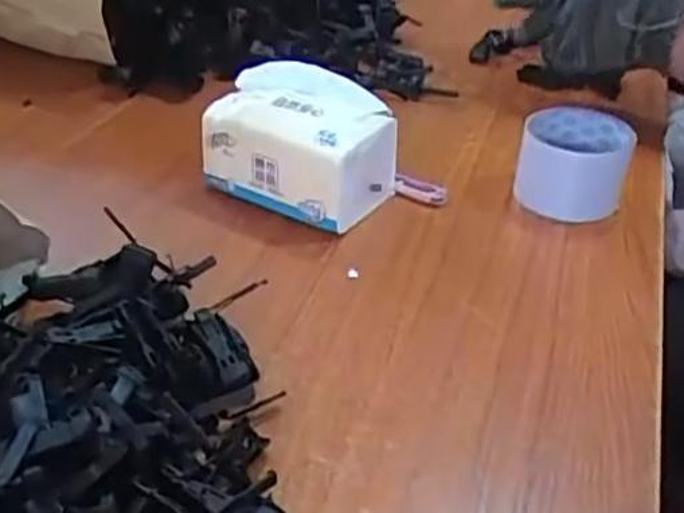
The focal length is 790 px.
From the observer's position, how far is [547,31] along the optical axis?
0.734m

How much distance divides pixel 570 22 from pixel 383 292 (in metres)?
0.338

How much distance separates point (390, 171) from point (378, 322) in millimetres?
154

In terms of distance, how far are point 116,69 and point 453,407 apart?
49.9cm

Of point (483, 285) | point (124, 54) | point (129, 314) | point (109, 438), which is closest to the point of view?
point (109, 438)

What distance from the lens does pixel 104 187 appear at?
25.60 inches

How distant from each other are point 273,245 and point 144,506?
0.272 metres

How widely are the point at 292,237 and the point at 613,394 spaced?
0.822 feet

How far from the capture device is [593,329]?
1.697 feet

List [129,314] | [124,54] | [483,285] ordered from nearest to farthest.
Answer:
[129,314]
[483,285]
[124,54]

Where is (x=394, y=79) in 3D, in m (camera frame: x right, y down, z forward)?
(0.054, -0.183, 0.819)

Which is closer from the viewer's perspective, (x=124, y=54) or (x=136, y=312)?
(x=136, y=312)

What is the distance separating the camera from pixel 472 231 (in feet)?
2.019

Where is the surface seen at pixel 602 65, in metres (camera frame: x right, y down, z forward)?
(0.234, -0.172, 0.716)

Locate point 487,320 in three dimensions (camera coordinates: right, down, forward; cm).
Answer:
(9.5, 4.2, 52.2)

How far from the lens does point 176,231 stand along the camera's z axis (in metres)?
0.590

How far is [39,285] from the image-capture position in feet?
1.572

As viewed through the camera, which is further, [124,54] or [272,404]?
[124,54]

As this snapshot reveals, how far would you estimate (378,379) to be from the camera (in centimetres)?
47.7

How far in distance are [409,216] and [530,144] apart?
0.354 feet

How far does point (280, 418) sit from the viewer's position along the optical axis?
444 mm

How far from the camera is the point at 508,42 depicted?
901 millimetres
